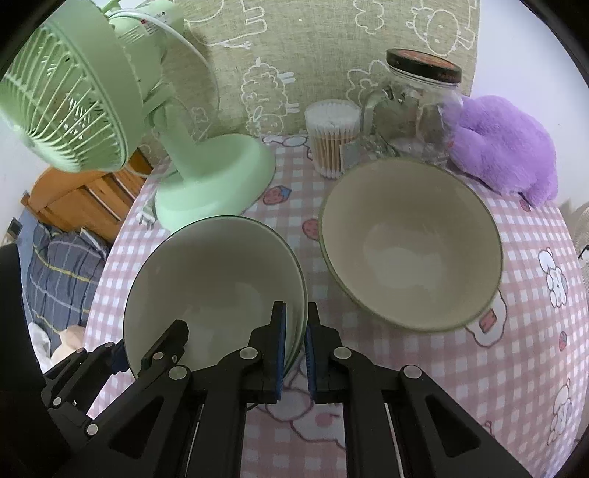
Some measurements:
the surface at column 161, row 185 or the surface at column 431, row 223 farther away	the surface at column 161, row 185
range the surface at column 431, row 223 to the surface at column 258, row 343	5.9 in
range delta the surface at column 274, row 437 minus the surface at column 298, row 334	0.9 in
distance from camera to the surface at column 258, row 343	3.3 in
the surface at column 254, row 242 depth from viewpoint	5.6 in
the surface at column 422, row 330 depth	3.7 in
the surface at column 161, row 185 to the surface at column 274, row 437 dist	12.7 in
